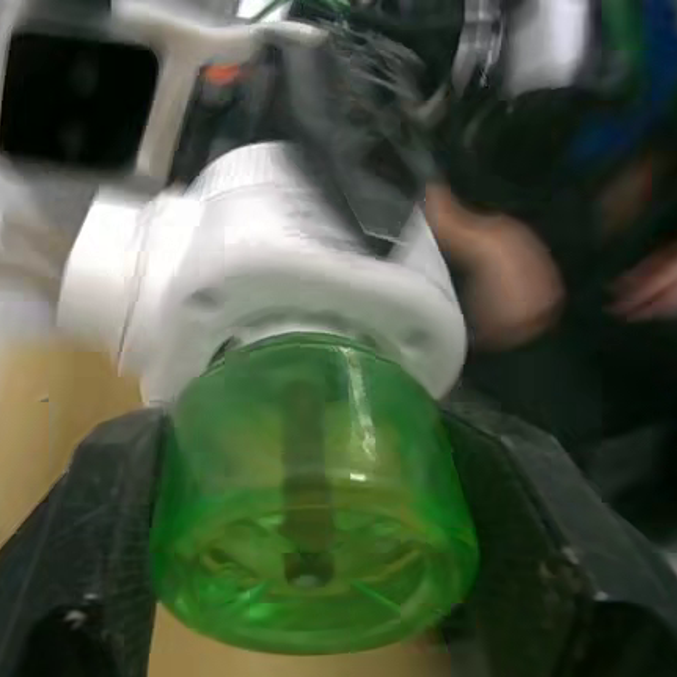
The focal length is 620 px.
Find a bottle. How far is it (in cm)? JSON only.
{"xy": [305, 503], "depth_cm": 7.4}
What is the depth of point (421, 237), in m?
0.11
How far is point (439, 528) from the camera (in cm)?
7.6
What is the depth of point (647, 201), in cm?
85.9
